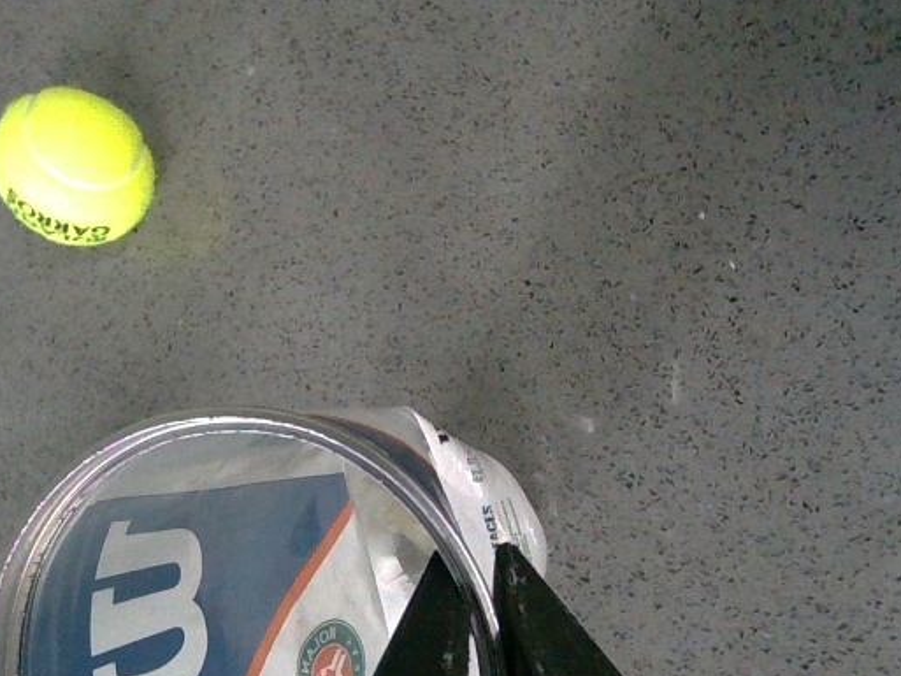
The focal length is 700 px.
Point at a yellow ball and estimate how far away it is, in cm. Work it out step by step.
Position in the image: (72, 160)
Endpoints: (72, 88), (72, 244)
Span in the image = 244 - 88 = 156 px
Physical span ≈ 6.8 cm
Depth = focal length × physical span / span in the image = 700 × 6.8 / 156 = 30.5 cm
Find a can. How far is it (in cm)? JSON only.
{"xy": [201, 599], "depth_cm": 13.1}
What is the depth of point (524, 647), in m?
0.08
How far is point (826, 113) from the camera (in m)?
0.26
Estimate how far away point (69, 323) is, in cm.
37.9
